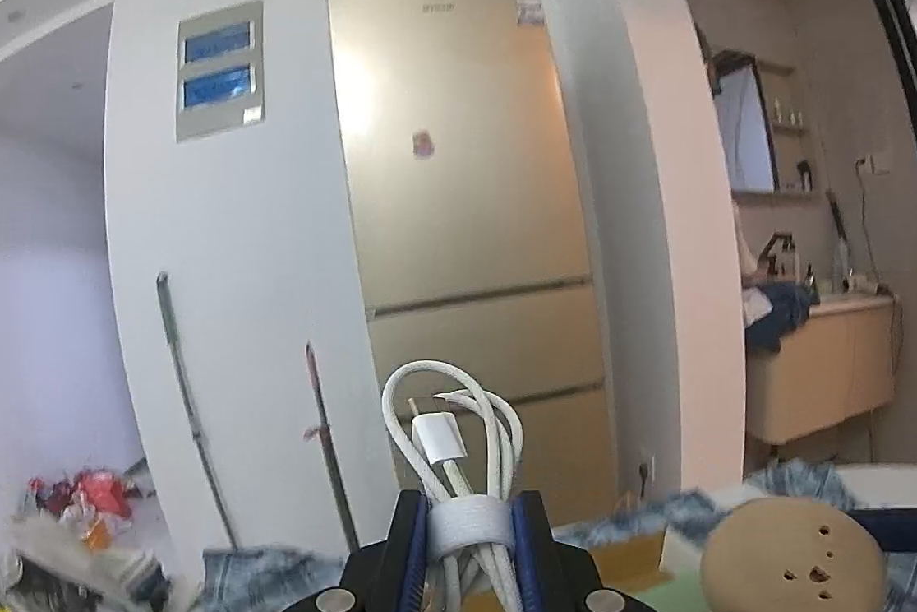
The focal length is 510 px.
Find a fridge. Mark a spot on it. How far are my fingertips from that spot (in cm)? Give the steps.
Where the fingertips would meet: pixel (468, 505), depth ≈ 13.1 cm
Fridge: pixel (467, 218), depth ≈ 107.0 cm
Ahead = object depth - fingertip depth = 107.0 - 13.1 = 93.9 cm
Right of the fingertips ≈ -0.4 cm
Down from the fingertips ≈ -37.4 cm
Total distance = sqrt(ahead^2 + right^2 + down^2) = sqrt(93.9^2 + (-0.4)^2 + (-37.4)^2) = 101.1 cm
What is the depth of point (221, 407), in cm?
154.9
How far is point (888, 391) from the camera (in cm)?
142.8
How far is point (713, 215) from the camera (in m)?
1.226
